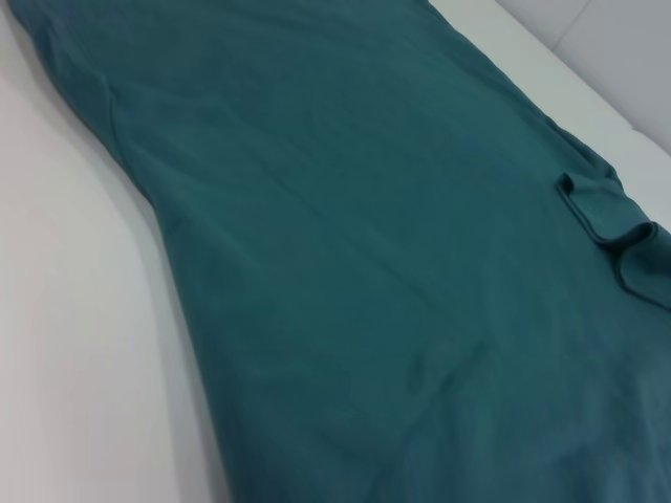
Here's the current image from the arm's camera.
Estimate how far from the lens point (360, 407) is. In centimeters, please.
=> ~24.4cm.
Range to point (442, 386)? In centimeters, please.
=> ~27.9cm.
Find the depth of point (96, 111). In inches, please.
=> ~11.4in.
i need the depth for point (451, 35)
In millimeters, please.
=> ~721mm.
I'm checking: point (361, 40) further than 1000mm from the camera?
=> No.
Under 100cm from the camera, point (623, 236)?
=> Yes.
